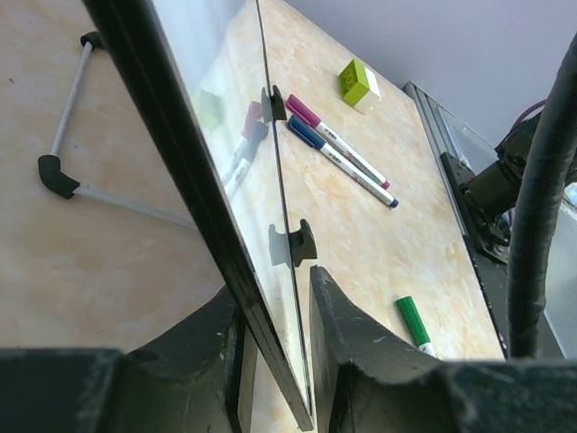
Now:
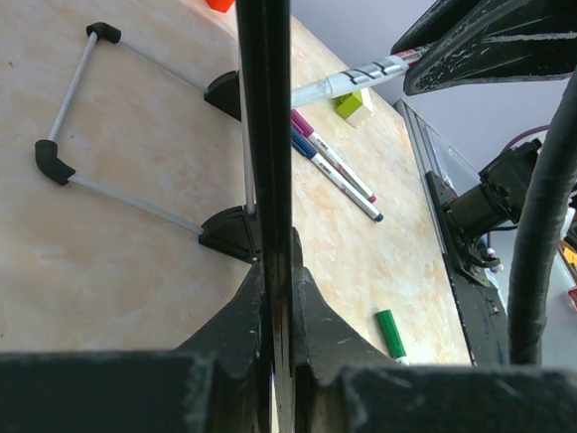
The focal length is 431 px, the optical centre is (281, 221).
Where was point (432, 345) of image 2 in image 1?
[457, 329]
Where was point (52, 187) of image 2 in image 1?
[58, 199]
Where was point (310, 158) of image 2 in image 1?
[318, 148]
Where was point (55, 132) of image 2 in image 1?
[57, 145]
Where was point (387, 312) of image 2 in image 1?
[408, 298]
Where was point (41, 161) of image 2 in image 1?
[45, 176]
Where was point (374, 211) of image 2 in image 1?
[389, 197]
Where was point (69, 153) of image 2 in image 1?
[73, 164]
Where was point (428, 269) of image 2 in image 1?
[449, 252]
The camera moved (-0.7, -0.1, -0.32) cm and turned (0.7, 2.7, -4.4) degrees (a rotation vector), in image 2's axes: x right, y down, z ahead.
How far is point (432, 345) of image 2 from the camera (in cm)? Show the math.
Same point in image 1: (457, 329)
Lens distortion: small
With the camera's turn undone = (457, 329) rotated by (-0.7, -2.7, 4.4) degrees = (425, 345)
Shift in x = 425 - 432 = -7 px, too small to triangulate
Depth ≈ 39.9 cm
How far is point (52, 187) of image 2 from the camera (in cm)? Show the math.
Same point in image 1: (58, 199)
Lens distortion: small
With the camera's turn undone = (58, 199) rotated by (-0.7, -2.7, 4.4) degrees = (34, 186)
Shift in x = 34 - 52 = -18 px
Pixels from centre = 34 - 281 = -247 px
Depth = (focal length × move right - pixels from centre × move ahead) / shift = (431 × (-0.7) - (-247) × (-0.32)) / (-18) = (-301.7 - 79.04) / (-18) = -380.74 / (-18) = 21.2 cm
